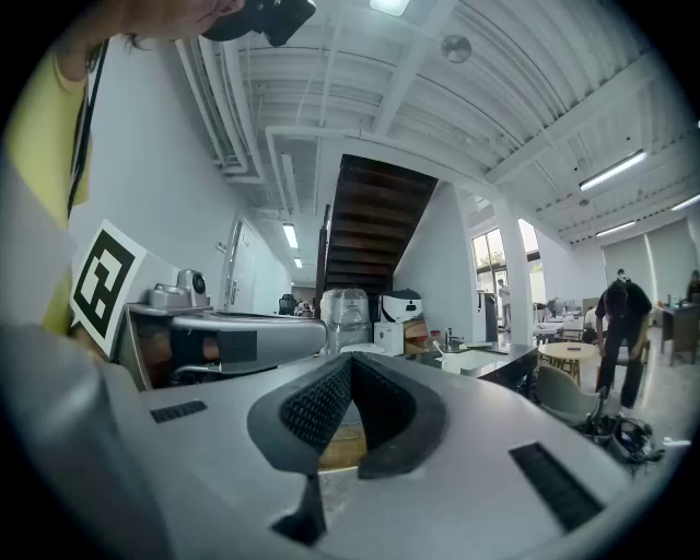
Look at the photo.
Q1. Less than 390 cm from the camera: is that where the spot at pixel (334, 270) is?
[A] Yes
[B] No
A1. [A]

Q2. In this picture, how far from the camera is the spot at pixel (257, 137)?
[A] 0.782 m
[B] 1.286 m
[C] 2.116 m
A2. [B]

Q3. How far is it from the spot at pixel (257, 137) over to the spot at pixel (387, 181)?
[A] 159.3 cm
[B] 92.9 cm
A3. [A]

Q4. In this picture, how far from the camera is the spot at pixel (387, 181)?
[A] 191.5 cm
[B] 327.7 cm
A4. [A]

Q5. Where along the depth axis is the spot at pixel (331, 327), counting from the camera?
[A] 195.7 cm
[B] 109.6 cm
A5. [A]

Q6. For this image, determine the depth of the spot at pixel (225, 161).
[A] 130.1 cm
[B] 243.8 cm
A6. [A]

